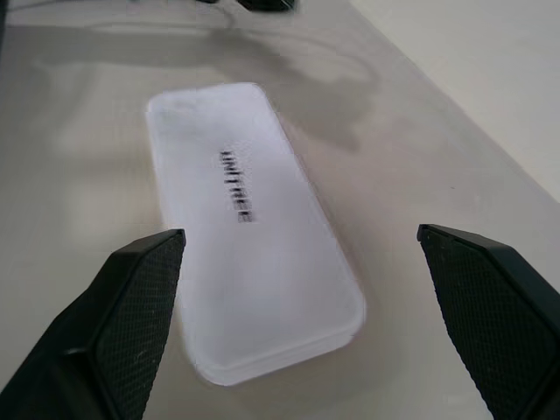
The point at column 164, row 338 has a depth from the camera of 8.3 cm.
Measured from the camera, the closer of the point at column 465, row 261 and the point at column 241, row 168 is the point at column 465, row 261.
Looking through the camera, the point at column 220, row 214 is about 18.4 cm away.
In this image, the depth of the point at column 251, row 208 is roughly 18.6 cm.
